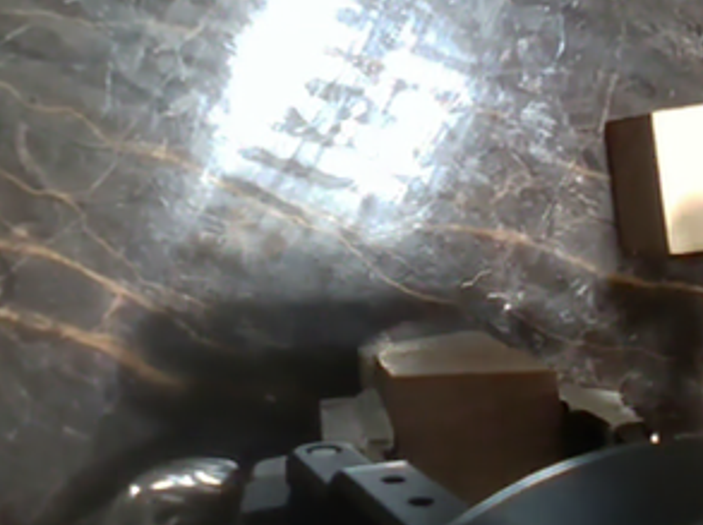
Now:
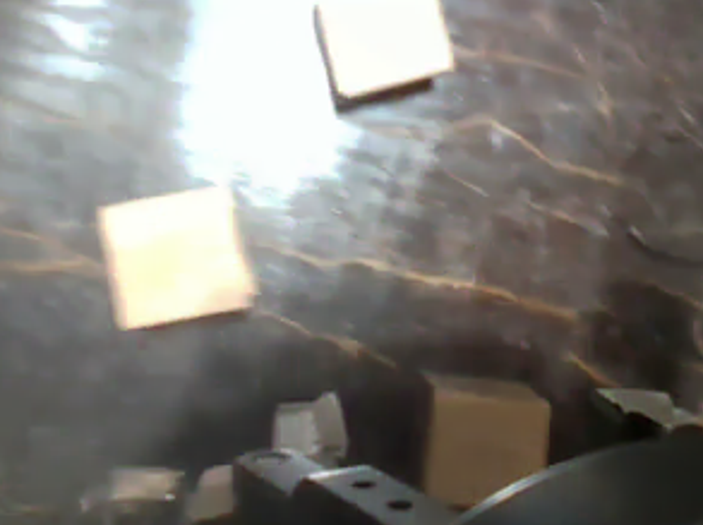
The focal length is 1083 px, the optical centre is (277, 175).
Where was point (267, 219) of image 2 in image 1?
hidden
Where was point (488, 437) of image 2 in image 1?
out of view
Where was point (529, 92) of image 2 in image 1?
out of view
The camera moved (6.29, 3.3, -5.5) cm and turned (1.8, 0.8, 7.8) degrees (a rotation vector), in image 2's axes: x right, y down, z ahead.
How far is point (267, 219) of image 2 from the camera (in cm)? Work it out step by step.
In image 1: hidden, so can't triangulate
Depth ≈ 31.1 cm
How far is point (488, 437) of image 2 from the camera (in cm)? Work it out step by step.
In image 1: out of view, so can't triangulate
Depth ≈ 28.1 cm
